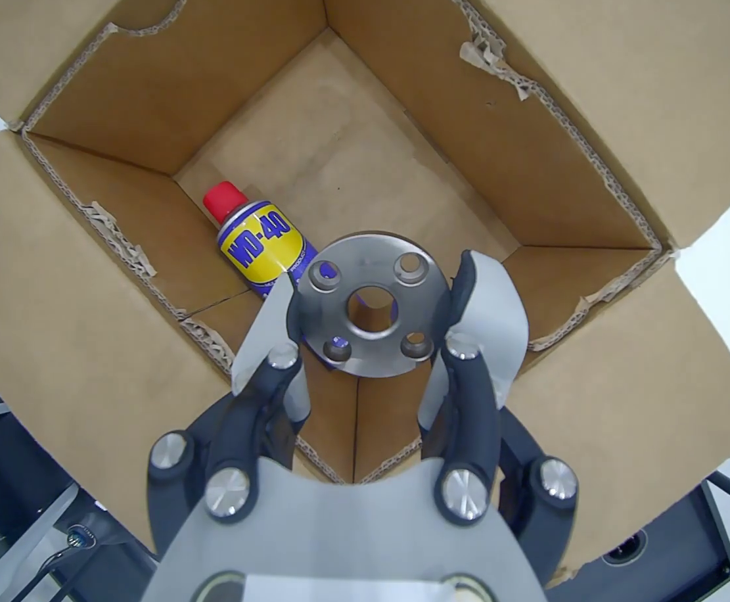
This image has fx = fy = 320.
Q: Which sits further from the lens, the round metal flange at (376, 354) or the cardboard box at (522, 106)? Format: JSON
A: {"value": "cardboard box"}
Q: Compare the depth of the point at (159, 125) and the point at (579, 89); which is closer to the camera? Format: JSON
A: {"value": "point at (579, 89)"}
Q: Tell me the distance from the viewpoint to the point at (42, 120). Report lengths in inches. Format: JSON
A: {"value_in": 6.4}
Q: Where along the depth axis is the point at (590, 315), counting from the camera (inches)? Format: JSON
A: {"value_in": 6.9}
